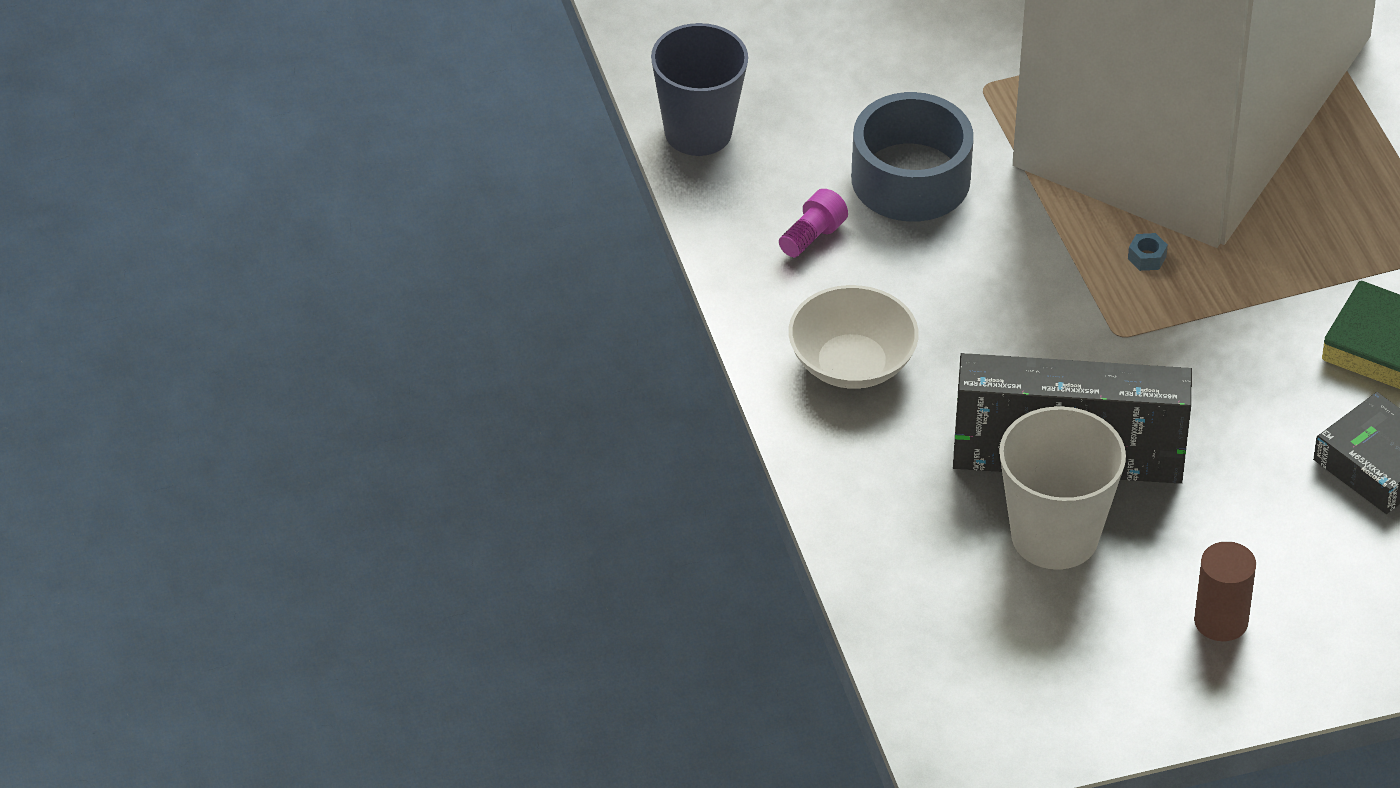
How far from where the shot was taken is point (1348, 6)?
4.352 m

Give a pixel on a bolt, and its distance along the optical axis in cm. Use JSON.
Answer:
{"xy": [814, 221], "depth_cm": 427.2}

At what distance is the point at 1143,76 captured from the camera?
13.805 feet

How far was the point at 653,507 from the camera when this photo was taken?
200.48 inches

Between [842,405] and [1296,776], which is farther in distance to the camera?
[1296,776]

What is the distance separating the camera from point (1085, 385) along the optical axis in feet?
13.387

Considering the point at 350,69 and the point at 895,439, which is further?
the point at 350,69

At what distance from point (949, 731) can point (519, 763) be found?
0.981 metres

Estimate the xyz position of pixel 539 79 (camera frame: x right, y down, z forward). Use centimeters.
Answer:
(-15.4, -30.3, 545.8)

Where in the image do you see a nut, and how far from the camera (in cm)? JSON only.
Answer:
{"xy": [1147, 245], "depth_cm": 428.5}

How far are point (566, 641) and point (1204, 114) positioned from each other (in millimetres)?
1018

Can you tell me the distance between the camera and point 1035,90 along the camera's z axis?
4.278 metres

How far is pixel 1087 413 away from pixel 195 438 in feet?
4.299

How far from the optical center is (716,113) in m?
4.312

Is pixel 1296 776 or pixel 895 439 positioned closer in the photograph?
pixel 895 439

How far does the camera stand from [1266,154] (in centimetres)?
430.2

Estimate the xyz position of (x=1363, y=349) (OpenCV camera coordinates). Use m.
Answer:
(0.490, -0.033, 4.191)

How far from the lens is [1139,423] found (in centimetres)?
408.6

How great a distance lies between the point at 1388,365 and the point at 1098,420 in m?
0.262
